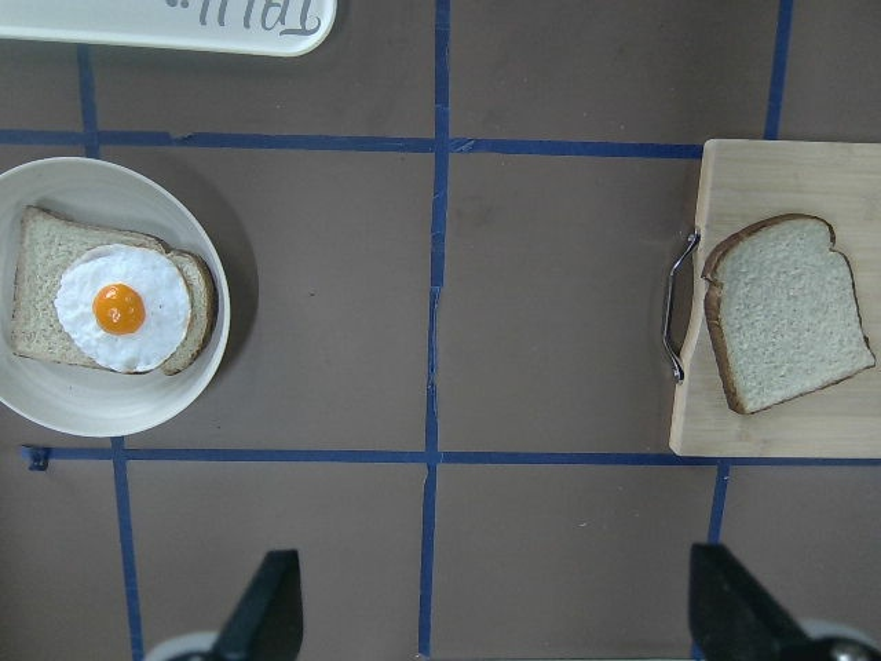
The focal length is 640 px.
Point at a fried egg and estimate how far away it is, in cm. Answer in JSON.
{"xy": [124, 296], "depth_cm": 44.3}
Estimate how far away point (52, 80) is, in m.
0.437
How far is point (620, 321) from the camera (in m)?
0.489
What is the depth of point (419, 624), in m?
0.543
